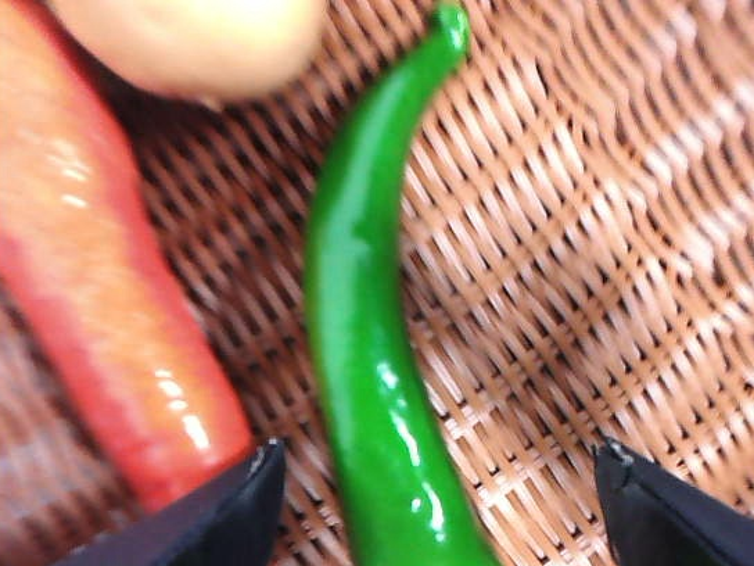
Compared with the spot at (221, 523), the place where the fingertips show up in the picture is higher.
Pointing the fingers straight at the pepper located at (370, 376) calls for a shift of 0.016 m to the left and 0.015 m up.
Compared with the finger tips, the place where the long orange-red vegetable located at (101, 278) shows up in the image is higher.
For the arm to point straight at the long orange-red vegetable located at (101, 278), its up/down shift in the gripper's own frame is 0.036 m up.
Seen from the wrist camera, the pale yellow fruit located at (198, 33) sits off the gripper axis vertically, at 0.083 m up.
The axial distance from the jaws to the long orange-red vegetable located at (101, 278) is 0.013 m.
